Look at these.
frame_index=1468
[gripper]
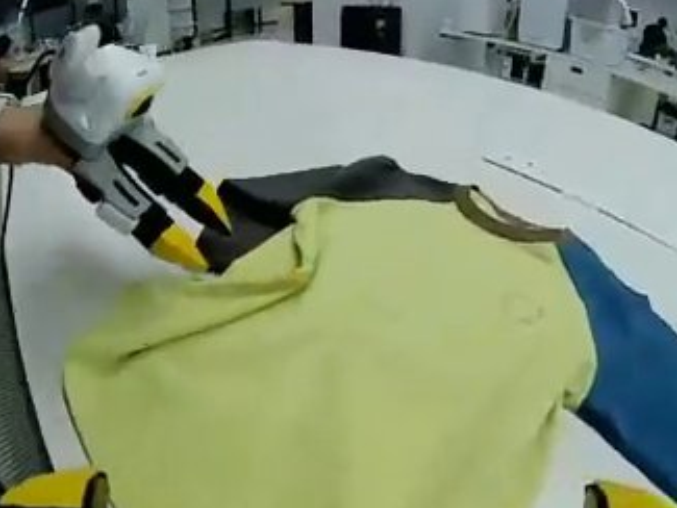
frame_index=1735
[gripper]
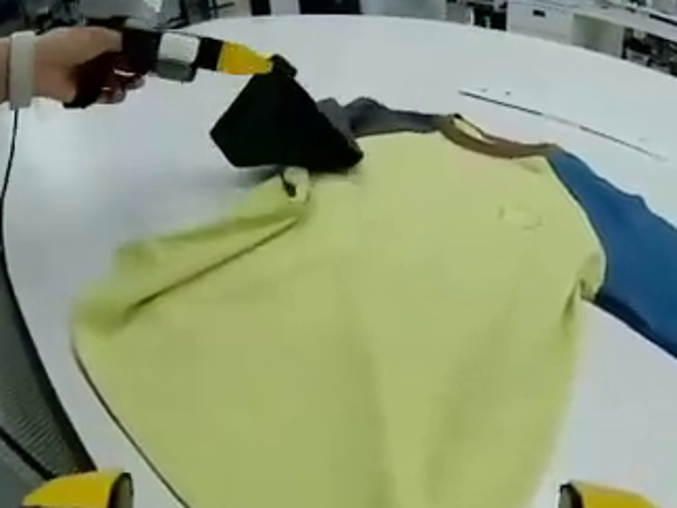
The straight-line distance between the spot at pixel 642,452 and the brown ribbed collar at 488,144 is 13 inches.
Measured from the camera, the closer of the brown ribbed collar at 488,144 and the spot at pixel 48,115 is the brown ribbed collar at 488,144.
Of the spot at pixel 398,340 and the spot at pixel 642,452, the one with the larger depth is the spot at pixel 398,340.
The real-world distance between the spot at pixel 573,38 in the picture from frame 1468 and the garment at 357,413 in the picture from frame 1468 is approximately 97 inches.
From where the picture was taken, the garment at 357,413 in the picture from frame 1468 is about 9 inches away.
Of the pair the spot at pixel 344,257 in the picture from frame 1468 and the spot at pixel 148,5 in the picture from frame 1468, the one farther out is the spot at pixel 148,5 in the picture from frame 1468.
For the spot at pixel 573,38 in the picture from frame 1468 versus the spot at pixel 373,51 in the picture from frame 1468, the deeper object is the spot at pixel 373,51 in the picture from frame 1468.
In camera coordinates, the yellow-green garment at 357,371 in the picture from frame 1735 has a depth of 8 inches.
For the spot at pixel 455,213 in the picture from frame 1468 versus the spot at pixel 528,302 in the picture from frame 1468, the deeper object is the spot at pixel 455,213 in the picture from frame 1468.
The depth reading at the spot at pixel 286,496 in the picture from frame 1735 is 7 inches.
